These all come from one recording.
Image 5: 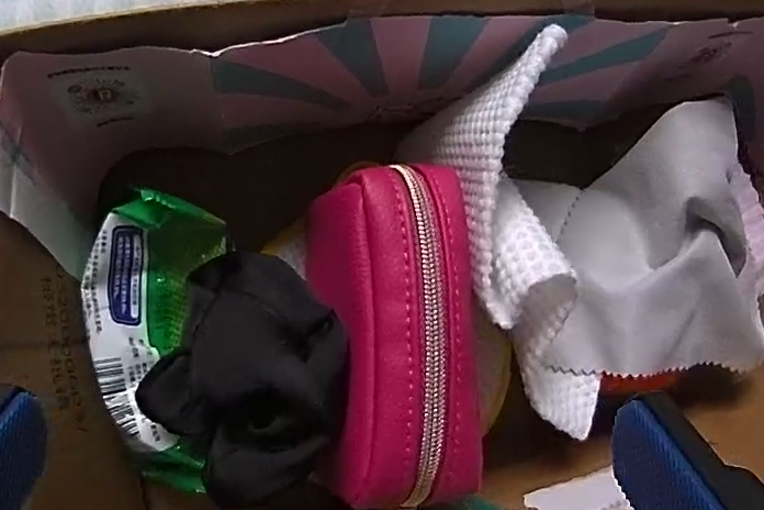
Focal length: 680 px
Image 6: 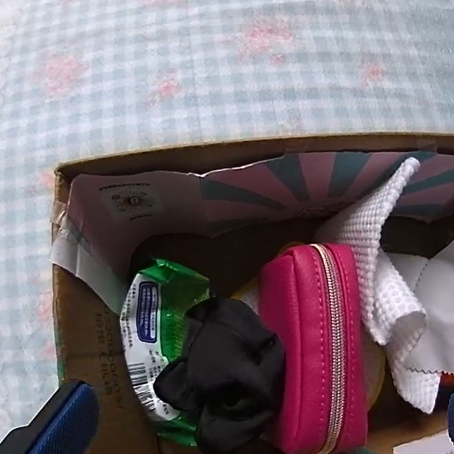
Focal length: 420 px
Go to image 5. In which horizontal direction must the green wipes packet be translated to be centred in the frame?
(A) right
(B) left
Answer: A
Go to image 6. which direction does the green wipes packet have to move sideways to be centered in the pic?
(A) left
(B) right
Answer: B
